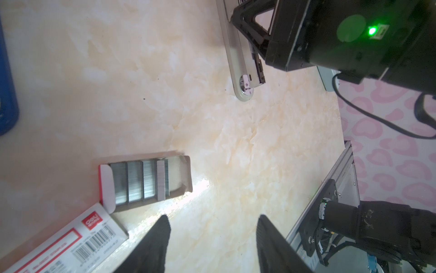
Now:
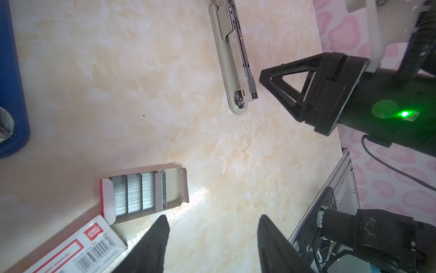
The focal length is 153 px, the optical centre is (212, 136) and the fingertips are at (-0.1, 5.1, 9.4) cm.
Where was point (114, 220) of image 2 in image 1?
[113, 209]
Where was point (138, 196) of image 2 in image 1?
[139, 184]
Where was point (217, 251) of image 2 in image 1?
[221, 242]
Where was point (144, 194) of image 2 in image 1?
[146, 182]
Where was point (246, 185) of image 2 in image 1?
[250, 175]
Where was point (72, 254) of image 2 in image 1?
[70, 244]
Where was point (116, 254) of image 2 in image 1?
[116, 244]
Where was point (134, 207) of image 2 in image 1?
[135, 195]
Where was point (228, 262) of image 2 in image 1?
[231, 252]
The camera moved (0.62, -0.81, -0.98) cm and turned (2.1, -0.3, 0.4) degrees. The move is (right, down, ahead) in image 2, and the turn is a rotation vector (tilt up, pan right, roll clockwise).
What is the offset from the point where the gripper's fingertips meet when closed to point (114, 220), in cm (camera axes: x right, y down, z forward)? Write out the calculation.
Match in image 1: (113, 209)
Lens distortion: small
With the camera's turn undone = (113, 209) rotated by (-2.1, 0.3, -0.4) degrees = (113, 216)
Parallax in y = 216 - 220 = -4 px, too small to triangulate
Depth ≈ 13.5 cm
Right of the camera ≈ -8.7 cm
Down from the camera ≈ 7.0 cm
From the fingertips = (right, down, depth) - fingertips = (-8.7, 7.0, 13.5) - (-0.1, 5.1, 9.4) = (-8.6, 1.9, 4.1) cm
If I closed now, would that point be between the fingertips? no
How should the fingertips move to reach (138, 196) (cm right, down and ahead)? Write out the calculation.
Match in image 1: (139, 184)
Lens distortion: small
With the camera's turn undone = (139, 184) rotated by (-2.1, 0.3, -0.4) degrees = (139, 191)
Parallax in y = 191 - 196 = -5 px, too small to triangulate
Depth ≈ 15.1 cm
Right of the camera ≈ -7.3 cm
Down from the camera ≈ 5.6 cm
From the fingertips = (right, down, depth) - fingertips = (-7.3, 5.6, 15.1) - (-0.1, 5.1, 9.4) = (-7.2, 0.5, 5.7) cm
If I closed now, would that point be between the fingertips? no
